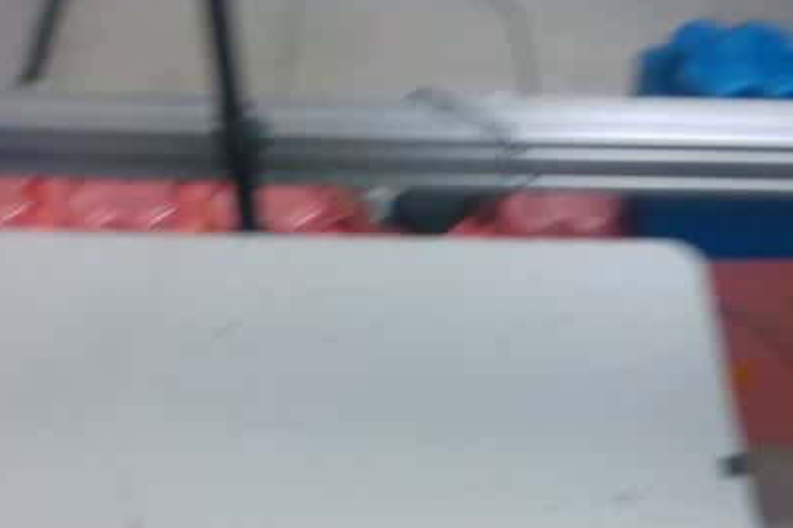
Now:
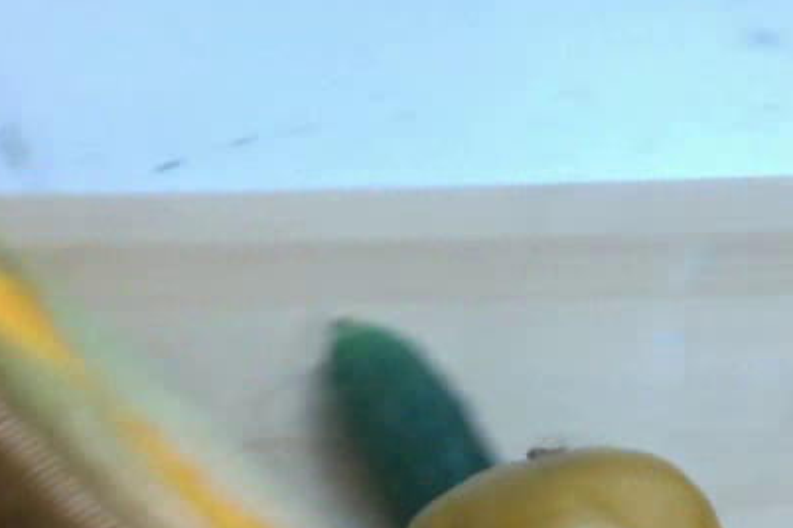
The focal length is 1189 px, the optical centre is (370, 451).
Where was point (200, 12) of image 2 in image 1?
[272, 471]
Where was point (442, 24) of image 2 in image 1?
[418, 502]
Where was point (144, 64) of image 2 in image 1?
[232, 495]
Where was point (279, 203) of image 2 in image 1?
out of view
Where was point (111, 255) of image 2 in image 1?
out of view
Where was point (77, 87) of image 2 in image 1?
[188, 502]
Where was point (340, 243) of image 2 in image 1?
out of view
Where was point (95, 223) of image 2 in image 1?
out of view
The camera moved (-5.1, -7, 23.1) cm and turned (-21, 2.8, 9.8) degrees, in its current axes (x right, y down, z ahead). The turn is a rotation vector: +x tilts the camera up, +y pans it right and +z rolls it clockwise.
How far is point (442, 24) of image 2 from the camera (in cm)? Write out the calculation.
In image 1: (418, 502)
Lens distortion: small
Corrected for the turn = (418, 502) rotated by (21, -2.8, -9.8) degrees = (330, 50)
Shift in x = 330 - 442 = -112 px
Pixels from centre = 330 - 370 = -40 px
Depth = (focal length × move right - pixels from centre × move ahead) / shift = (1189 × (-5.1) - (-40) × 23.1) / (-112) = (-6063.9 - (-924)) / (-112) = -5139.9 / (-112) = 45.9 cm
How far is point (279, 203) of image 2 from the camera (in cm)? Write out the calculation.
In image 1: out of view, so can't triangulate
Depth by eye ≈ 43.4 cm
